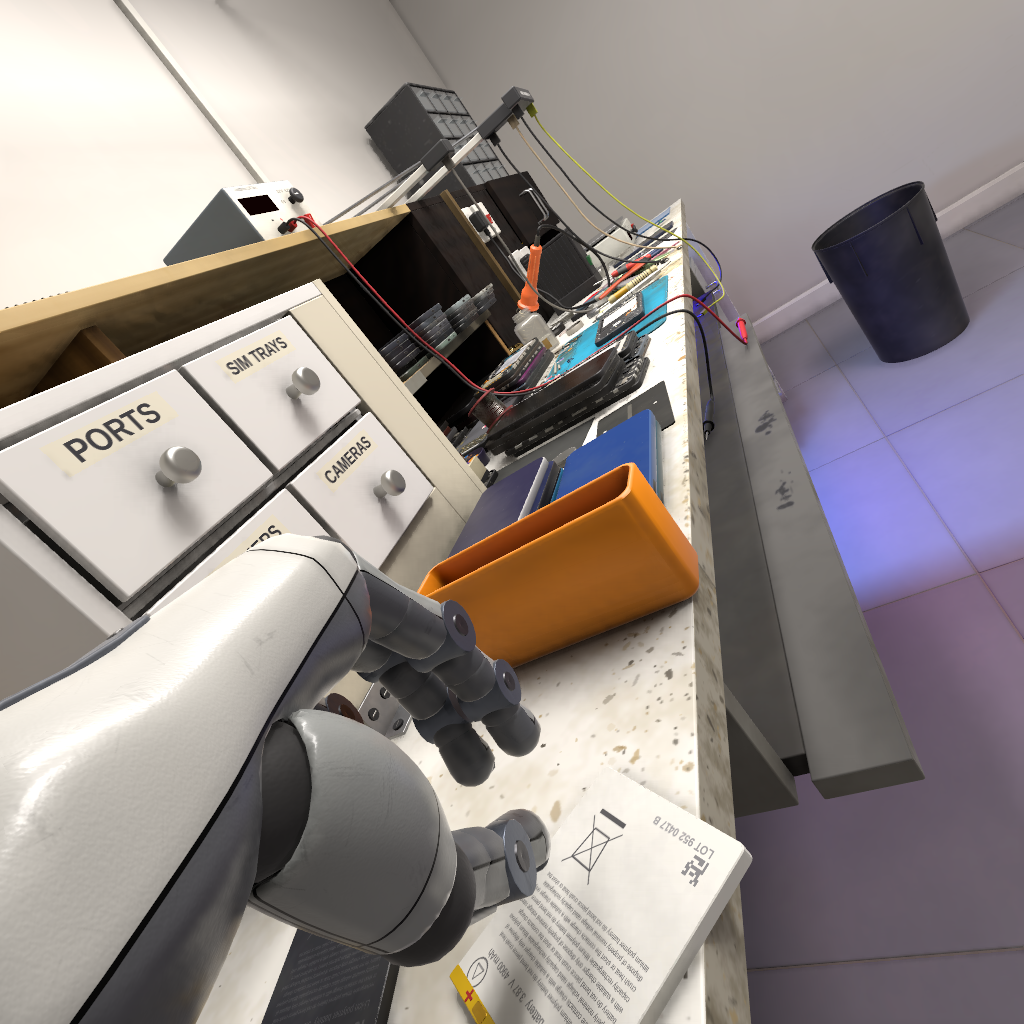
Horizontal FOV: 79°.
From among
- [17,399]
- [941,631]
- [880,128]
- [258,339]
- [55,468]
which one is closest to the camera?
[55,468]

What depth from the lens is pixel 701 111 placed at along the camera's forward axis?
236.5 centimetres

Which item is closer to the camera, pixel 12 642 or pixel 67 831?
pixel 67 831

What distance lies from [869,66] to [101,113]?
2473 mm

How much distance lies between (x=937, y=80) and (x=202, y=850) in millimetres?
3026

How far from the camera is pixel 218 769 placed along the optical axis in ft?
0.251

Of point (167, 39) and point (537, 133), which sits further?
point (537, 133)

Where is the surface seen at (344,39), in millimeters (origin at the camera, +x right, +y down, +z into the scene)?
(-501, -1413, 1847)

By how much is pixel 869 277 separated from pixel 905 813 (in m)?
1.456

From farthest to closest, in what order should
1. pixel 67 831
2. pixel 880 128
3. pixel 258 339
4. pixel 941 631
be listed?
pixel 880 128
pixel 941 631
pixel 258 339
pixel 67 831

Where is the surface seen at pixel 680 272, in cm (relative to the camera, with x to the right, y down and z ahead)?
(24.9, -35.4, 91.4)

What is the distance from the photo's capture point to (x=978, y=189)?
2.291 metres

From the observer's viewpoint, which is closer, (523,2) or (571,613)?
(571,613)

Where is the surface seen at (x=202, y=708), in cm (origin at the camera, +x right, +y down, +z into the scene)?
(-4.0, 2.6, 8.0)

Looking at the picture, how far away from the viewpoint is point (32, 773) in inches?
2.51

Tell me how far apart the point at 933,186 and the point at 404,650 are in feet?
9.770

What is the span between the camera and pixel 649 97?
2380mm

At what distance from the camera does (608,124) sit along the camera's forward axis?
245.4cm

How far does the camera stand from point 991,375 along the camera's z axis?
1.541m

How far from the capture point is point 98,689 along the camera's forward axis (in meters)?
0.078

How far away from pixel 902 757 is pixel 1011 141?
2897 mm

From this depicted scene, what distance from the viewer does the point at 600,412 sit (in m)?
0.594

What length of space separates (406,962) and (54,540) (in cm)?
23.3
